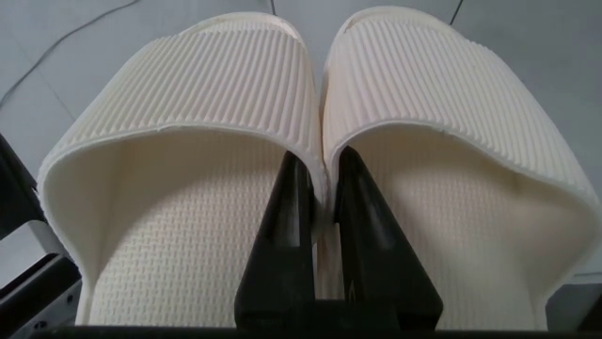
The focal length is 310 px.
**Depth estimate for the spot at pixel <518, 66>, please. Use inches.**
Its depth is about 15.2in.

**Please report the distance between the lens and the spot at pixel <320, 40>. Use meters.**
Close to 0.492m.

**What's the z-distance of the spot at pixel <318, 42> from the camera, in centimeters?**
50.0cm or so.

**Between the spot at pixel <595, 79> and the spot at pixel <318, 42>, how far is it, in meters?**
About 0.367m.

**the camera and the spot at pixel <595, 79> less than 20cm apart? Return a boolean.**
false

